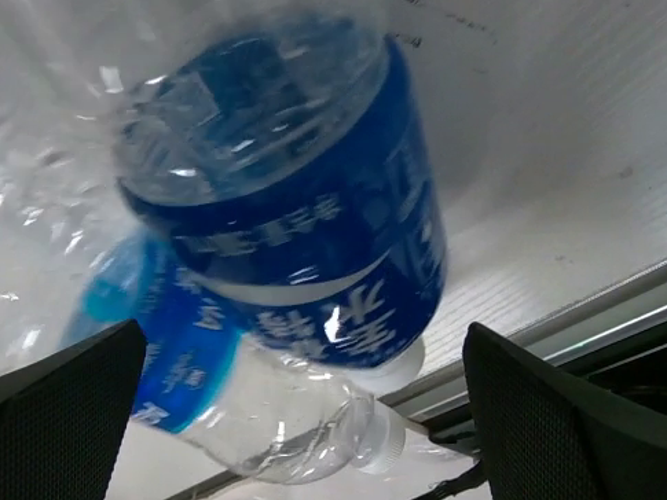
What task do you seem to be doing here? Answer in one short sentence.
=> I seem to be reaching to pick up a plastic bottle.
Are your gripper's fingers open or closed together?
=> Open
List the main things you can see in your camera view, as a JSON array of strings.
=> ["clear plastic bottle with a dark blue label", "clear plastic bottle with a lighter blue label", "pale surface", "metallic strip", "black cable", "two black gripper fingers"]
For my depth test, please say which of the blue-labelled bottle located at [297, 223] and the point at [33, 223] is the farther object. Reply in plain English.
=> When the blue-labelled bottle located at [297, 223] and the point at [33, 223] are compared by camera distance, the farther is the point at [33, 223].
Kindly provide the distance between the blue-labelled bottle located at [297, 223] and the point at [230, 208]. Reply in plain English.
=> The distance separating the blue-labelled bottle located at [297, 223] and the point at [230, 208] is roughly 1.4 cm.
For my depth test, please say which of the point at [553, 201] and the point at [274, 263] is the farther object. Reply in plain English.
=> Given the point at [553, 201] and the point at [274, 263], the farther one from the lens is the point at [553, 201].
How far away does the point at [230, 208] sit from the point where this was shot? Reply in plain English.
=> Seen from the camera, the point at [230, 208] lies at a depth of 11.3 cm.
